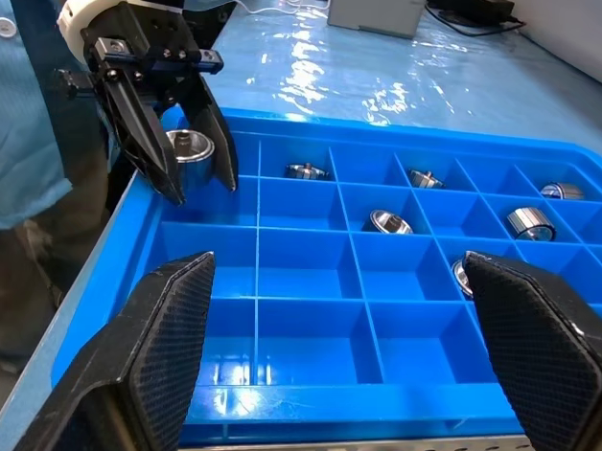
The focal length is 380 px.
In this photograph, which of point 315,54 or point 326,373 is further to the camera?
point 315,54

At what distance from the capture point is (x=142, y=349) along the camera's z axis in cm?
6.1

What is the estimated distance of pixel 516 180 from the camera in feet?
1.03

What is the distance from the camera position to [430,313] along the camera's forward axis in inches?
7.88

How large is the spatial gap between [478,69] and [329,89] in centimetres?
32.9

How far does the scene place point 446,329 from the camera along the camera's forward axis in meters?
0.21

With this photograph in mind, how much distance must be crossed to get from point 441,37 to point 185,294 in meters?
0.86

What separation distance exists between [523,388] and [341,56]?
2.028 ft

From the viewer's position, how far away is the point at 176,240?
213mm

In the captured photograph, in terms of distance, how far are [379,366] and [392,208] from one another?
0.462ft

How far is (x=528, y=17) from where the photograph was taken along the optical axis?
0.84m

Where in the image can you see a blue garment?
[28,118]

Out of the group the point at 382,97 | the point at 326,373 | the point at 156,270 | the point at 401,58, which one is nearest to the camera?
the point at 156,270

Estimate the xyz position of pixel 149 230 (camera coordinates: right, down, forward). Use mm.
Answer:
(-79, 3, 195)

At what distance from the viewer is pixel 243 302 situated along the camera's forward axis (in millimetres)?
179

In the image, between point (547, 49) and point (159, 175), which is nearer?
point (159, 175)

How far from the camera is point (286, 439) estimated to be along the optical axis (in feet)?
0.44

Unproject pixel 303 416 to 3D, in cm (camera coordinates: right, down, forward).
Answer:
(0.1, 6.4, 12.6)
